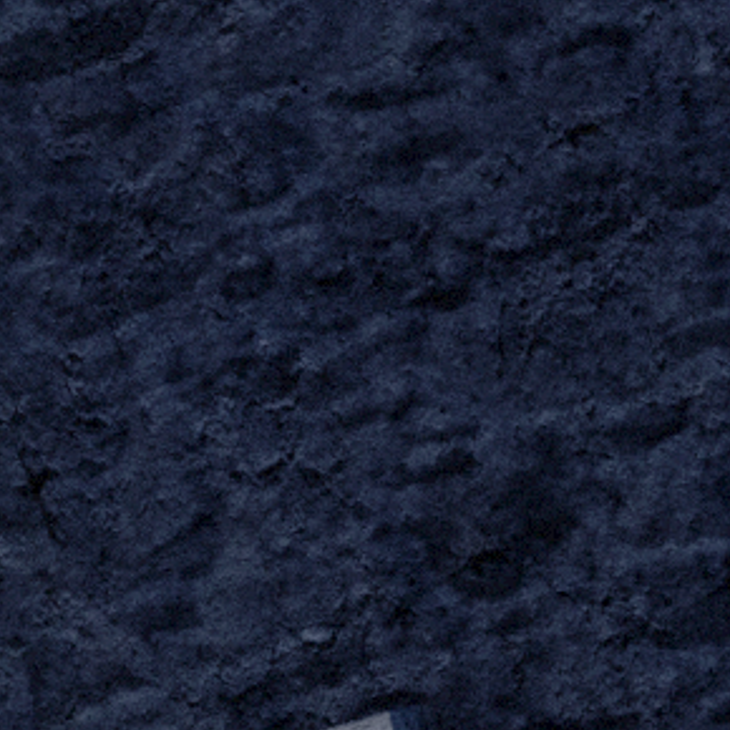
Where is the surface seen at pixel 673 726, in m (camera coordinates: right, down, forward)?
(0.74, 0.86, 1.89)

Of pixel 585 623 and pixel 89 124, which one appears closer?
pixel 585 623

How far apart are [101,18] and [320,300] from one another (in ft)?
2.97

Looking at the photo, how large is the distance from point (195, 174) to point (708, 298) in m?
1.30

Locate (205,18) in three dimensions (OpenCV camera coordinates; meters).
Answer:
(-0.39, -0.87, 2.04)

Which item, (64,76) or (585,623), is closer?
(585,623)

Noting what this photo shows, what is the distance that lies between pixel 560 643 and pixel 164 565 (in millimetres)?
962

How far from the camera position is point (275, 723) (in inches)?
76.6

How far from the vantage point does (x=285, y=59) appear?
2019 millimetres

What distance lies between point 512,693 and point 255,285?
45.6 inches

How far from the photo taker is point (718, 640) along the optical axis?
1.88m

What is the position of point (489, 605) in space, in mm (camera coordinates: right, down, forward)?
(303, 571, 1917)

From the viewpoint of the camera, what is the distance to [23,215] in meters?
2.05

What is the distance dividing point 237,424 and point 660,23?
1.45m

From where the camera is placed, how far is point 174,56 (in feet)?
6.69

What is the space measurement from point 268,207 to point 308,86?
0.32m

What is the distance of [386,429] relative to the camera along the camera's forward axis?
195cm

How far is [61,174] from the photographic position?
2044mm

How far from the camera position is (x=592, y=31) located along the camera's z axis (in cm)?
197

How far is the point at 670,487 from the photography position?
190 cm
